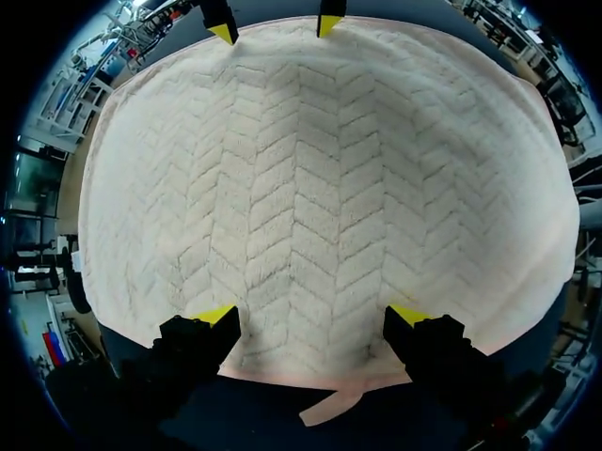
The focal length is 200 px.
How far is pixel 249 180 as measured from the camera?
0.111 meters

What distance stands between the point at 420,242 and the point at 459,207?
0.128ft

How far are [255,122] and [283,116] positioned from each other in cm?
1.9

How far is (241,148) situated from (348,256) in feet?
0.301

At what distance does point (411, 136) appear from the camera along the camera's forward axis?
105 millimetres

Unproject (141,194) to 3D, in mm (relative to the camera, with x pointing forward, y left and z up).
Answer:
(118, 137, 32)

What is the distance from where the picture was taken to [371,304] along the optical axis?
0.335 feet

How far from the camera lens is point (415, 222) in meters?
0.103

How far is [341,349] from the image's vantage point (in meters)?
0.102

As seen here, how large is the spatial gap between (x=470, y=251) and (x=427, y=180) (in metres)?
0.055

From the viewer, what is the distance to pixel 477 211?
9.9cm

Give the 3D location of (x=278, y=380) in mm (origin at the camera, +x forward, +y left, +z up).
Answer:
(103, 20, -96)

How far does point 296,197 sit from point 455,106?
14.9 centimetres

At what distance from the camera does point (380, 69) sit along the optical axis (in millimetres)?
108

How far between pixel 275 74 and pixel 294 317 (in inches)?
6.58

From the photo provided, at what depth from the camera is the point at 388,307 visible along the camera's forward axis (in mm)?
100

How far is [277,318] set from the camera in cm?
10.5

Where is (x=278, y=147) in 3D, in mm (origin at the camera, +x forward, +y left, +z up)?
(111, 18, 51)
